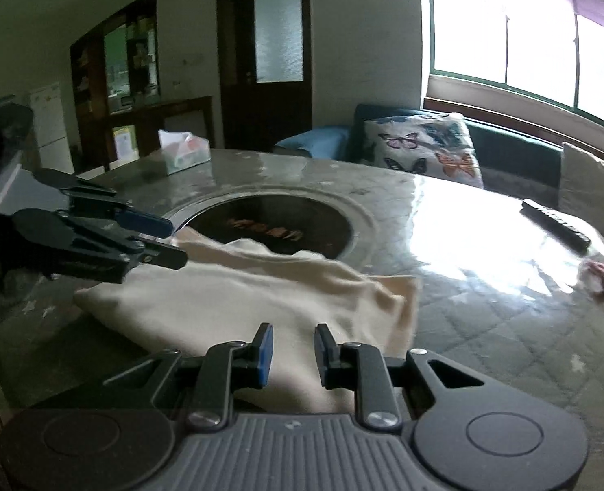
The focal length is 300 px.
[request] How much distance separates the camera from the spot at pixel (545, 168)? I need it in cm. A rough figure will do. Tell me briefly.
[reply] The estimated depth of the spot at pixel (545, 168) from the camera is 135 centimetres.
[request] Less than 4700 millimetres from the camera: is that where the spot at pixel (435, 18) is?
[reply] yes
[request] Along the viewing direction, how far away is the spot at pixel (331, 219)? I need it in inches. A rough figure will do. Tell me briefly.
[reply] The spot at pixel (331, 219) sits 16 inches from the camera.
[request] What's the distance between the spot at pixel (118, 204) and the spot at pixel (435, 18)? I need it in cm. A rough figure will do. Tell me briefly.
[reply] The spot at pixel (118, 204) and the spot at pixel (435, 18) are 287 centimetres apart.
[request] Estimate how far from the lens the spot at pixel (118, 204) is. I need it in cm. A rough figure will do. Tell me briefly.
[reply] The depth of the spot at pixel (118, 204) is 23 centimetres.
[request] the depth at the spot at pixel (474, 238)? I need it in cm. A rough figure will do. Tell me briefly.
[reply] The z-distance from the camera to the spot at pixel (474, 238) is 37 centimetres.
